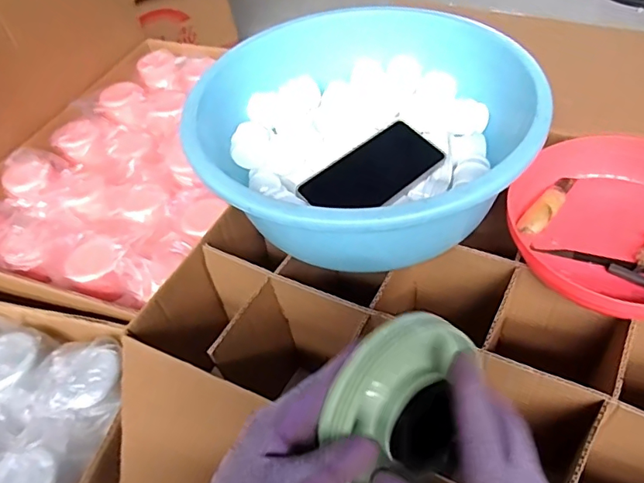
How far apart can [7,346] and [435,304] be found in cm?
53.6

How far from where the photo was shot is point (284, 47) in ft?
2.05

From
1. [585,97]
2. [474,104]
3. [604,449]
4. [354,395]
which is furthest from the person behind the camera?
[585,97]

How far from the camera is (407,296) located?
630 millimetres

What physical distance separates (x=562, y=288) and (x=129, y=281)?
543 millimetres

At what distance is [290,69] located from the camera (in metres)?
0.64

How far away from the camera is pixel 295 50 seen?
632 mm

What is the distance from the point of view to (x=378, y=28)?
0.64 metres

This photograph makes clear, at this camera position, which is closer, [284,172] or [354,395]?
[354,395]

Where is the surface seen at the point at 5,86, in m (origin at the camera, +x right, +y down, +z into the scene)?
(-0.514, -0.253, 0.883)

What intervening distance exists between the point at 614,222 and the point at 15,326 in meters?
0.76

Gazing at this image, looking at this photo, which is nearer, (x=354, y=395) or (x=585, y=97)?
(x=354, y=395)

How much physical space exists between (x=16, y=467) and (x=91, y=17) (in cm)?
80.3

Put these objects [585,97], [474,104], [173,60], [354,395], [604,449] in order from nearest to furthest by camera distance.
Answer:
[354,395] < [604,449] < [474,104] < [585,97] < [173,60]

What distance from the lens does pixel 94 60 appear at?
1.07 m

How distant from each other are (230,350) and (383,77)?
1.254ft

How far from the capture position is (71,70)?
102.6cm

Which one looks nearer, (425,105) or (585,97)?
(425,105)

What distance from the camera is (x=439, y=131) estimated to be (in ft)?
1.98

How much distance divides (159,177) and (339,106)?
1.263ft

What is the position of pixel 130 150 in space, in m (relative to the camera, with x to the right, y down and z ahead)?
(-0.332, -0.159, 0.929)

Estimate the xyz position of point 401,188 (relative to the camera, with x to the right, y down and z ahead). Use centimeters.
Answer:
(8.5, -5.5, 53.1)

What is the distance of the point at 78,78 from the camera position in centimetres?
105.8
